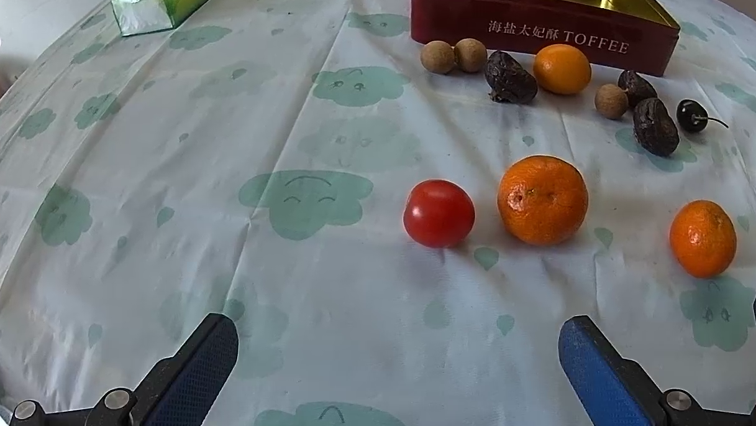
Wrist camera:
Operator: Compared to the big orange at pixel (x=542, y=201), does the dark cherry lie to the left or the right in this wrist-camera image?
A: right
B: left
Robot: A
Operator: Is the red tomato at pixel (x=438, y=217) more than 0.6 in in width?
A: No
B: Yes
Robot: B
Operator: The dark cherry is the destination. Which way should the smaller orange at pixel (x=563, y=69) be pushed: left or right?
A: right
B: left
Robot: A
Operator: In this photo, would you say the big orange at pixel (x=542, y=201) is down or up from the smaller orange at pixel (x=563, y=69)?
A: down
B: up
Robot: A
Operator: Relative position in the image: is the red tomato at pixel (x=438, y=217) right or left of the smaller orange at pixel (x=563, y=69)?
A: left
B: right
Robot: A
Operator: Toward the dark cherry, does the big orange at pixel (x=542, y=201) need to move up or down in the image?
A: up
B: down
Robot: A
Operator: Versus the smaller orange at pixel (x=563, y=69), is the big orange at pixel (x=542, y=201) closer or farther in camera depth?
A: farther
B: closer
Robot: B
Operator: Direction in the image for moving the red tomato at pixel (x=438, y=217) to the dark cherry? Pick up or down.
A: down
B: up
Robot: B
